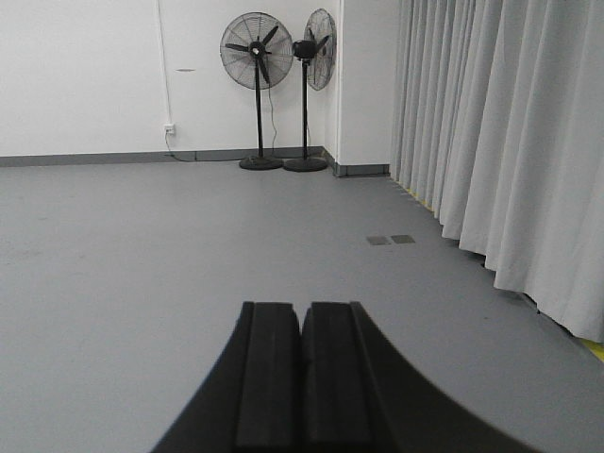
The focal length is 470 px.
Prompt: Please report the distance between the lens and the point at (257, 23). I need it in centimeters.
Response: 388.6 centimeters.

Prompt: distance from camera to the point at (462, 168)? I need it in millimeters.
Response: 2283 millimeters.

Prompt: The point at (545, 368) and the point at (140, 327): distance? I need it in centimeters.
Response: 141.6 centimeters.

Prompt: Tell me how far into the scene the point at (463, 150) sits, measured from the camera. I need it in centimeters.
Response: 225.1 centimeters.

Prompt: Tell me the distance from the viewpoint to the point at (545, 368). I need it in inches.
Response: 59.5 inches.

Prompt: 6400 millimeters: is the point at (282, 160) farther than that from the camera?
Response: No.

